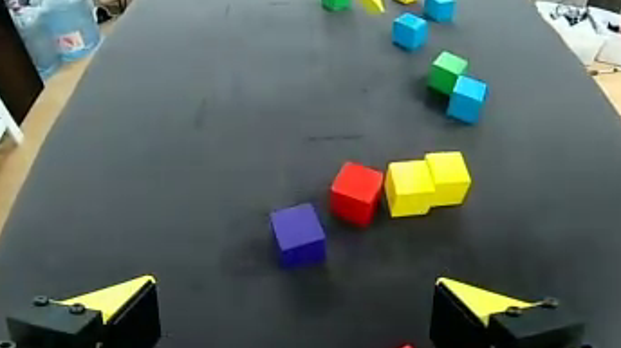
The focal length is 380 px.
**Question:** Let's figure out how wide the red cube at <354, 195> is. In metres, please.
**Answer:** It's about 0.035 metres across.

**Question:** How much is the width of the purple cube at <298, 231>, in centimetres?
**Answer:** Looks like 3.1 centimetres.

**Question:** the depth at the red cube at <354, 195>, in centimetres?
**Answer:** 26.3 centimetres or so.

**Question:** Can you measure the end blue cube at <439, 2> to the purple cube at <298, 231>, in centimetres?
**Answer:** Somewhere around 38.0 centimetres.

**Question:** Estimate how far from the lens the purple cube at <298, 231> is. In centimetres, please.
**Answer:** About 24.6 centimetres.

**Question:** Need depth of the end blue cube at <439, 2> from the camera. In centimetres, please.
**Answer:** 45.9 centimetres, roughly.

